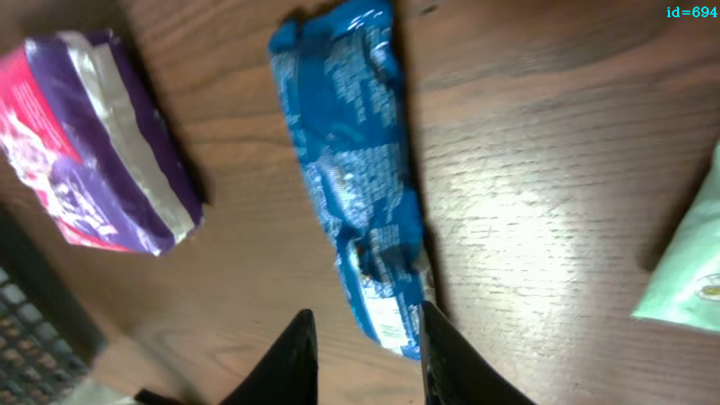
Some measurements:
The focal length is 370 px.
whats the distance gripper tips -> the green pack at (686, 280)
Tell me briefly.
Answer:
13.1 cm.
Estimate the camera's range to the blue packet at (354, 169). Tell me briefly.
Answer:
Around 15.7 cm.
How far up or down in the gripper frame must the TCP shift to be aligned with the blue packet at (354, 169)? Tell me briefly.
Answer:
1.8 cm up.
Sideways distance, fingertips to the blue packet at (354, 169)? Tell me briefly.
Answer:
My estimate is 0.1 cm to the left.
